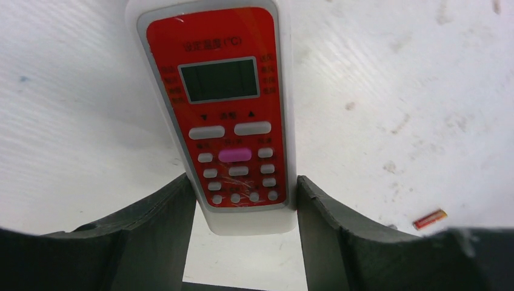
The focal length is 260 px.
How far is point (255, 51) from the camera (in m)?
0.09
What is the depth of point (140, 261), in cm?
7.5
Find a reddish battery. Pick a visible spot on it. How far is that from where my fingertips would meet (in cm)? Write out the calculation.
Where the fingertips would meet: pixel (246, 178), depth ≈ 14.9 cm
Reddish battery: pixel (437, 214), depth ≈ 34.5 cm
Forward = object depth - fingertip depth = 34.5 - 14.9 = 19.6 cm
Right of the fingertips ≈ 24.7 cm
Down from the fingertips ≈ 7.1 cm
Straight-line distance = sqrt(forward^2 + right^2 + down^2) = sqrt(19.6^2 + 24.7^2 + 7.1^2) = 32.3 cm
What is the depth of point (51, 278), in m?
0.05
